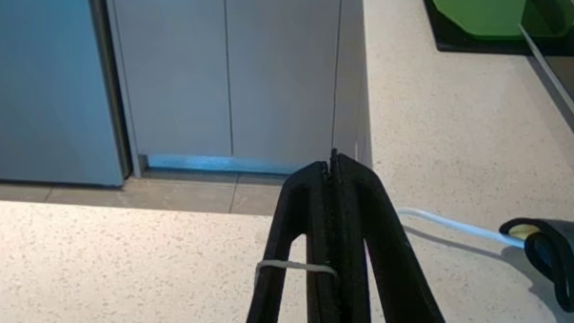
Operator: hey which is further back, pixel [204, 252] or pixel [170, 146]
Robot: pixel [170, 146]
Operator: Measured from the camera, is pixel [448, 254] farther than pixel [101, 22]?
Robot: no
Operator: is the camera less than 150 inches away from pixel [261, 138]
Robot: yes
